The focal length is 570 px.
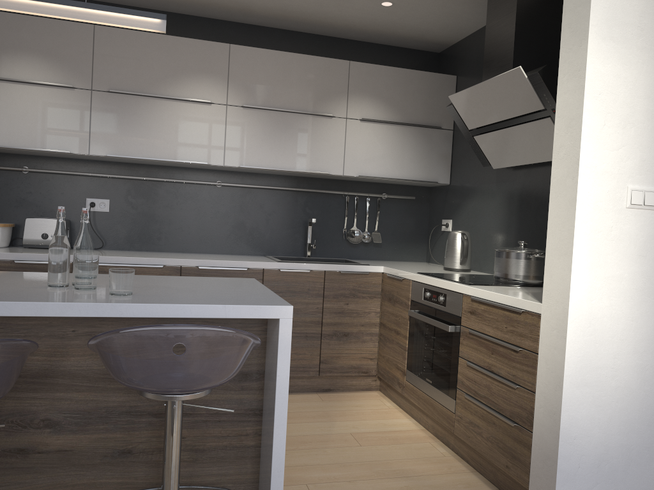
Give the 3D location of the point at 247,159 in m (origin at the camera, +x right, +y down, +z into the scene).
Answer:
(-0.53, -0.57, 3.76)

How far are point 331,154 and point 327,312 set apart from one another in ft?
3.59

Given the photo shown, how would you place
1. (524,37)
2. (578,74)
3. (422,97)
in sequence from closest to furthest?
(578,74) → (524,37) → (422,97)

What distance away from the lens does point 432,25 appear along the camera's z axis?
3.86 m

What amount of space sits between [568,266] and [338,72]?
7.81 feet

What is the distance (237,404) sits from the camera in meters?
1.92

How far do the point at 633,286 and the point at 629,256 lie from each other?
0.37 ft

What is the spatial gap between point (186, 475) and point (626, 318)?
1.67 m

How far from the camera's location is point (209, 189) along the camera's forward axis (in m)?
4.01

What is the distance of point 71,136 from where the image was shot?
346 centimetres

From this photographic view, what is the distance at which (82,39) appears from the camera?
345 centimetres

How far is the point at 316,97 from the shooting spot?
12.7 ft

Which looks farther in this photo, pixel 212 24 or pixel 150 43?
pixel 212 24

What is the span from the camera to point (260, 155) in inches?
149

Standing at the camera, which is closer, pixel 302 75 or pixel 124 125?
pixel 124 125

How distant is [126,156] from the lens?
11.6ft

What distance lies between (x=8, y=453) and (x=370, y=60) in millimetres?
3514

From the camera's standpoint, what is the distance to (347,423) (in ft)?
10.4

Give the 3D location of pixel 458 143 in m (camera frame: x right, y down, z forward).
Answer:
(0.95, -0.73, 4.08)

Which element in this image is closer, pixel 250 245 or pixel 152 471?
pixel 152 471

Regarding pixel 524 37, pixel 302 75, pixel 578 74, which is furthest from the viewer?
pixel 302 75

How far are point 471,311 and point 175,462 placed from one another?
1.56 metres

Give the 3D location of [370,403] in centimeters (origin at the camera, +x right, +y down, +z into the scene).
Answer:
(27, 99, 355)
